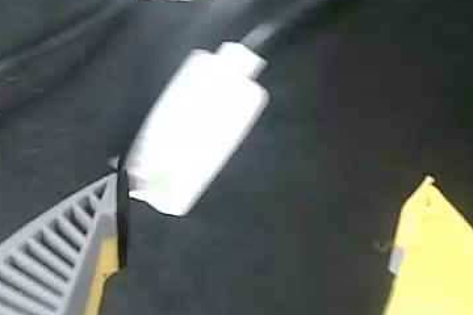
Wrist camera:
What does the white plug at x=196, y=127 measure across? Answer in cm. roughly 3.0 centimeters
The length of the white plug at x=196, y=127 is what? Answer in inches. roughly 2.3 inches
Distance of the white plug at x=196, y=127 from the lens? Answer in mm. roughly 182 millimeters
